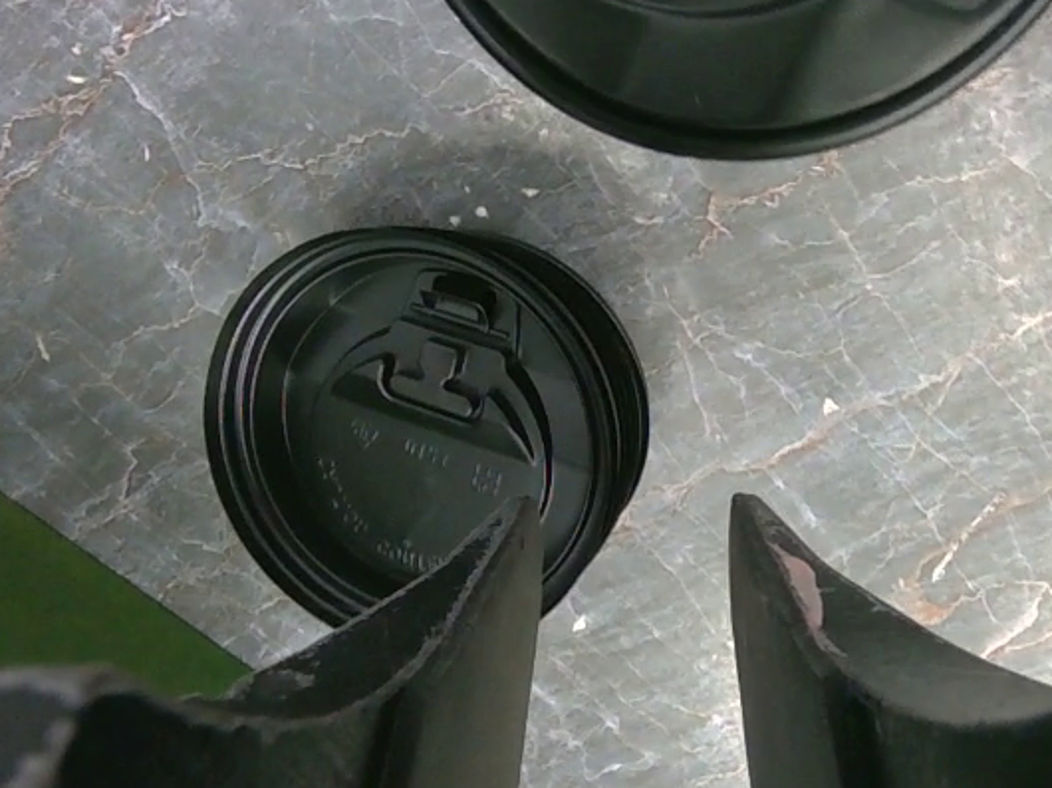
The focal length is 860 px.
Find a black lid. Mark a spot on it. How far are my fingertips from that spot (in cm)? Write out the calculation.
Where the fingertips would meet: at (631, 517), depth ≈ 14.9 cm
Black lid: at (427, 388), depth ≈ 18.6 cm
Forward = object depth − fingertip depth = 18.6 − 14.9 = 3.7 cm
Right of the fingertips ≈ -4.5 cm
Down from the fingertips ≈ -2.3 cm
Straight-line distance = √(forward² + right² + down²) = √(3.7² + (-4.5)² + (-2.3)²) = 6.3 cm
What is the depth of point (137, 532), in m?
0.269
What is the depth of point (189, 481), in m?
0.259
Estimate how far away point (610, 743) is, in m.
0.296
